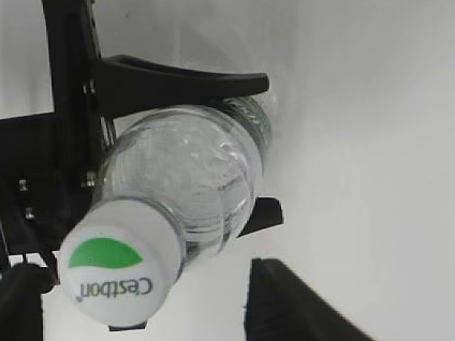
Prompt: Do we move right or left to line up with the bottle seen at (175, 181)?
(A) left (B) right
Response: B

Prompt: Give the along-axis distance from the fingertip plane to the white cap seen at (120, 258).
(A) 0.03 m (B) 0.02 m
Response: B

